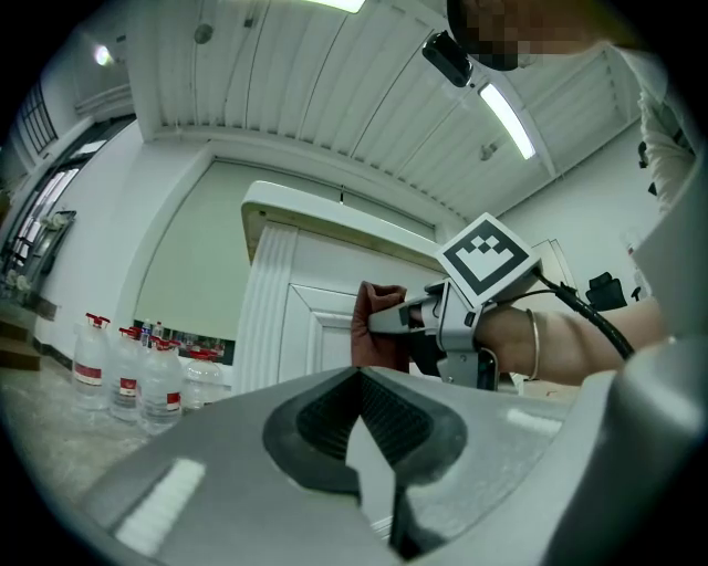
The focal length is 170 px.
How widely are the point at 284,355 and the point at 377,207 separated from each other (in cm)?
243.2

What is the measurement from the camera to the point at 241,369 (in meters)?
0.152

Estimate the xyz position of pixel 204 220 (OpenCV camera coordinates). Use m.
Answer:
(-1.436, -0.605, 1.209)

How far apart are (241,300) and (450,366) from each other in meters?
1.446

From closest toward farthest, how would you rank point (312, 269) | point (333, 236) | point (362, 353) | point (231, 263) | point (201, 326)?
point (362, 353) → point (312, 269) → point (333, 236) → point (201, 326) → point (231, 263)

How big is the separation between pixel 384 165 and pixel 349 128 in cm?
69.3

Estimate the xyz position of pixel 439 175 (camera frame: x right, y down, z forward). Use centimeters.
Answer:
(125.5, -161.8, 206.3)

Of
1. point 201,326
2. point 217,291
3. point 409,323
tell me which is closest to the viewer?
point 409,323

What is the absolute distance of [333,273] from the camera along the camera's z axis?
247mm

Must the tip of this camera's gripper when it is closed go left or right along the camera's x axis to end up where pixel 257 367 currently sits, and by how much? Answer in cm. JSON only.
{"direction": "left", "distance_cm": 11.7}

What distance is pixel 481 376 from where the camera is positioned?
0.111 m

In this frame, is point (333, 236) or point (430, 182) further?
point (430, 182)

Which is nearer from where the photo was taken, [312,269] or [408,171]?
[312,269]

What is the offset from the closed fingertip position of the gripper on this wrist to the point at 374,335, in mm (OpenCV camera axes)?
(18, 15, 105)

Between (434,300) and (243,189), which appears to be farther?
(243,189)

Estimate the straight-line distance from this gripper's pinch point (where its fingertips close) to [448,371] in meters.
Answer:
0.082

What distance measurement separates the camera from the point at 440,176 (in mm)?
2077

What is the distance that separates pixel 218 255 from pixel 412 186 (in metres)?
2.677

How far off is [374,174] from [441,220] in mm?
1439

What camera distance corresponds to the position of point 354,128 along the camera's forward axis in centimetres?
157.1

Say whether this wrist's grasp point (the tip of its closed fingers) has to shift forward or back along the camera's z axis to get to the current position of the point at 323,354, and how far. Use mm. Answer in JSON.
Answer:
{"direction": "forward", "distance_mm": 94}

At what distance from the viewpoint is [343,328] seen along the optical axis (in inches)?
9.05

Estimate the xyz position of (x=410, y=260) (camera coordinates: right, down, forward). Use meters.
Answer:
(0.116, -0.049, 0.334)

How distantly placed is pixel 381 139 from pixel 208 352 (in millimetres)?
2642

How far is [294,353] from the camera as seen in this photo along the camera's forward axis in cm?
18.5

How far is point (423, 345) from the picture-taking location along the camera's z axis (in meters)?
0.176

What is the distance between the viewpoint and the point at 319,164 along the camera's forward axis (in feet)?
5.917
